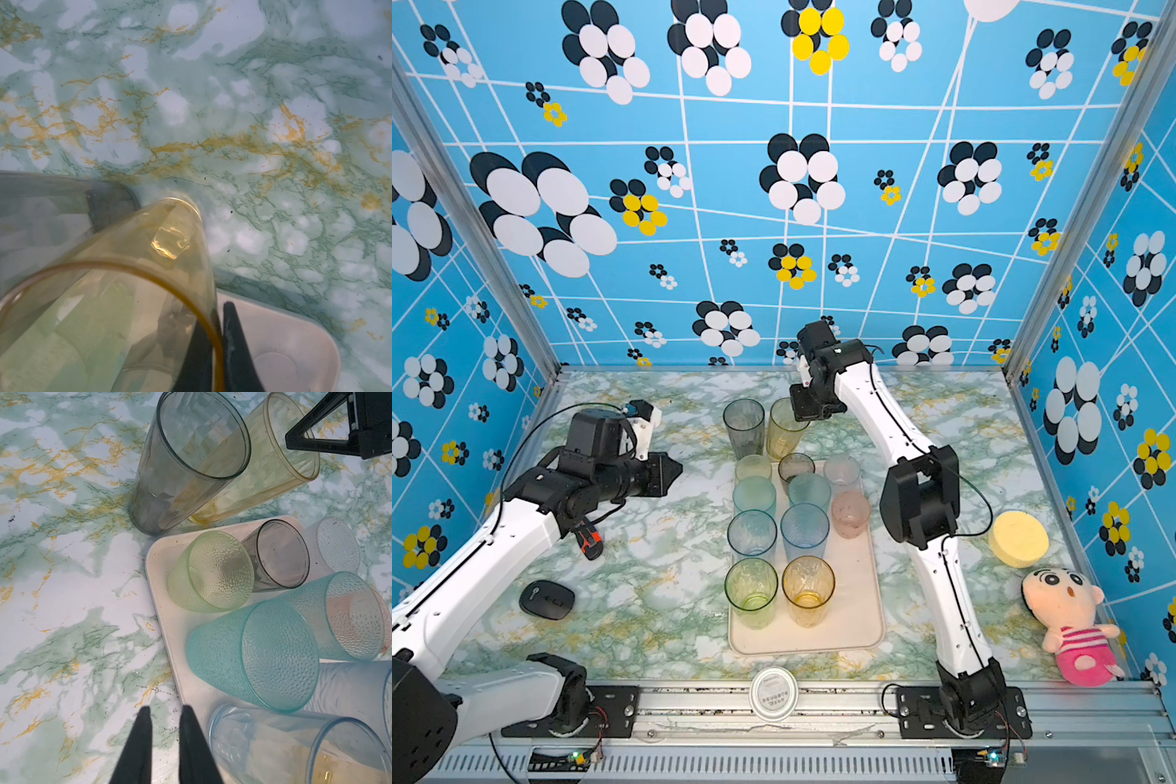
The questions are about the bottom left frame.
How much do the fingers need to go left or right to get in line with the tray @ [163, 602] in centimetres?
right by 0.2 cm

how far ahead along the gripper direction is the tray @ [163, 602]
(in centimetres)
about 19.1 cm

